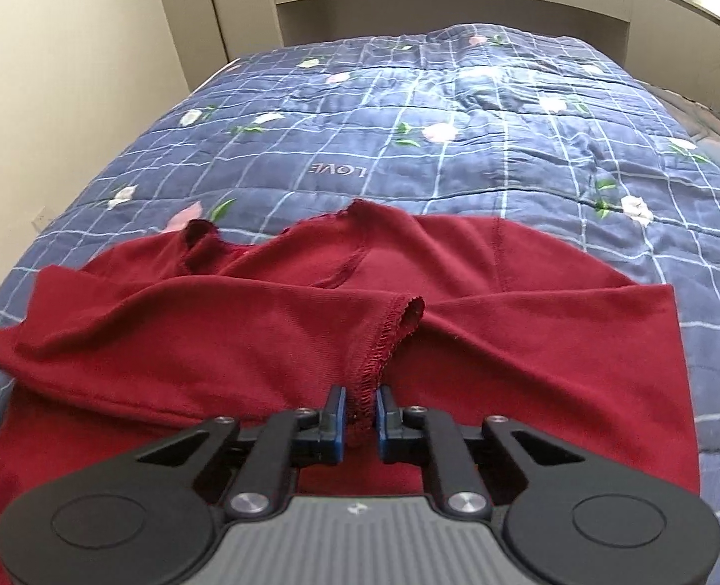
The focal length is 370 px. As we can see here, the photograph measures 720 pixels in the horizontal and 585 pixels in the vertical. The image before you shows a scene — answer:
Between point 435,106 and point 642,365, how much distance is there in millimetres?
410

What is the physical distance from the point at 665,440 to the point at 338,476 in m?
0.16

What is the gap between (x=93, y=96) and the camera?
37.78 inches

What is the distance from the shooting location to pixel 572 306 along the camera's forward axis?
7.33 inches

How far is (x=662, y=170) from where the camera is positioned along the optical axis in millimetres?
292

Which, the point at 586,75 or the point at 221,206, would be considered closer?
the point at 221,206

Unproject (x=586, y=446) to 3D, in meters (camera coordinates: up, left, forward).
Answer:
(-0.068, -0.102, 0.134)

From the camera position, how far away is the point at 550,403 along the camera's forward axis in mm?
152

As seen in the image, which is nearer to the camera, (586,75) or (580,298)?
(580,298)

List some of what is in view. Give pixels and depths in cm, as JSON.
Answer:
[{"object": "sleeve cuff", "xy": [390, 328], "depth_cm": 16.2}]

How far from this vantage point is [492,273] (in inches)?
8.65

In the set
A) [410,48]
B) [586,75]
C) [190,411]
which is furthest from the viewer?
[410,48]

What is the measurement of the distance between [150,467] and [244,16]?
5.331 ft

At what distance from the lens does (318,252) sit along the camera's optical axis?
27.4 cm

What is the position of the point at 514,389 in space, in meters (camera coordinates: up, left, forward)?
(-0.046, -0.073, 0.162)

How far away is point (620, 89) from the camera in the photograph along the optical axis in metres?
0.45

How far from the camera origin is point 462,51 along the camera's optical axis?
61.6 cm

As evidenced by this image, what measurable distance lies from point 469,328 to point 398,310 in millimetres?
47
